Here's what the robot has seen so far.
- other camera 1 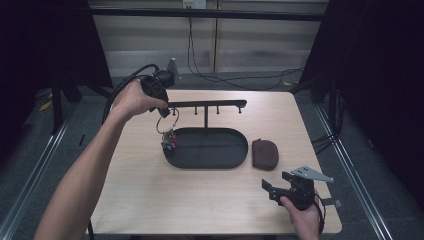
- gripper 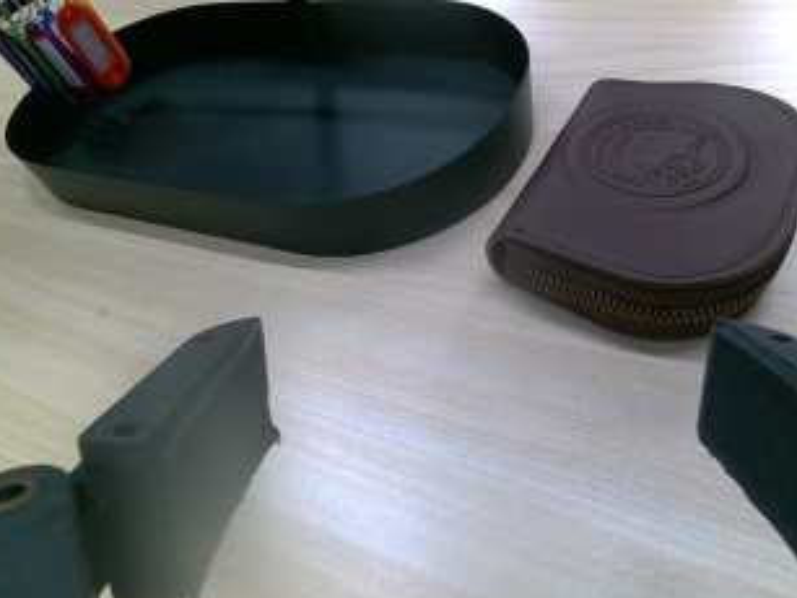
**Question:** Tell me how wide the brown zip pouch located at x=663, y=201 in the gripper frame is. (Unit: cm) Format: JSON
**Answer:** {"estimate_cm": 8.4}

